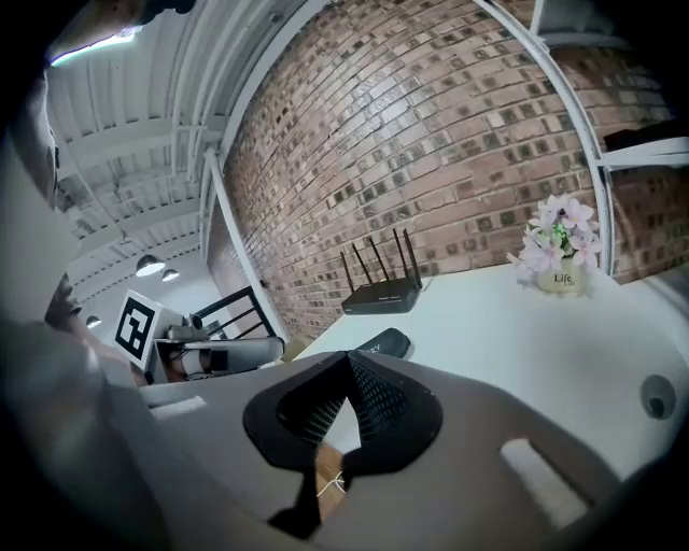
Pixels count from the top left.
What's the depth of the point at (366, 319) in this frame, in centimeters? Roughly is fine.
Roughly 50 centimeters
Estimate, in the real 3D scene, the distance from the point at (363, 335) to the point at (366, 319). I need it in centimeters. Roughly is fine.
Roughly 8 centimeters
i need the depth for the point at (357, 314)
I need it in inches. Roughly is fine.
Roughly 21 inches
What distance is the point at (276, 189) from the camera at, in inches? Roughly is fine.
Roughly 39 inches
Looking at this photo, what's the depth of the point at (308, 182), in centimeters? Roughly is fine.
Roughly 79 centimeters
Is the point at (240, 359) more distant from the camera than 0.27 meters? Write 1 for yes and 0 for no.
0
